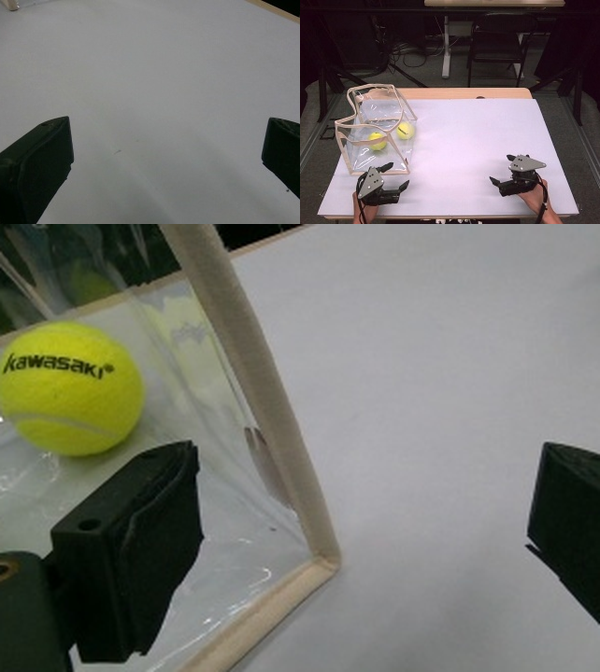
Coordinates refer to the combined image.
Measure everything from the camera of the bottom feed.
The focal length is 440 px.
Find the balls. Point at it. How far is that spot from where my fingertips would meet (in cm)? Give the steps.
Where the fingertips would meet: at (374, 474), depth ≈ 11.2 cm
Balls: at (69, 388), depth ≈ 19.4 cm
Forward = object depth − fingertip depth = 19.4 − 11.2 = 8.2 cm
Right of the fingertips ≈ -12.8 cm
Down from the fingertips ≈ -3.7 cm
Total distance = √(forward² + right² + down²) = √(8.2² + (-12.8)² + (-3.7)²) = 15.6 cm
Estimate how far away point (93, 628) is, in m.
0.069
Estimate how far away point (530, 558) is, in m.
0.166
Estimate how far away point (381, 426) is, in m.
0.232
